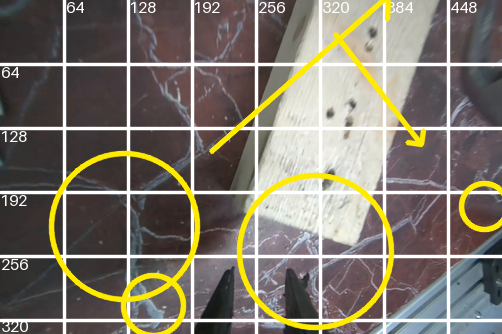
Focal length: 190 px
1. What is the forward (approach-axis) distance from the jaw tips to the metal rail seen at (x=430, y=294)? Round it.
0.07 m forward.
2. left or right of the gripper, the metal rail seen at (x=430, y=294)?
My answer: right.
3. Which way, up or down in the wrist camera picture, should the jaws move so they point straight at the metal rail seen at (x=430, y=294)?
Should be down.
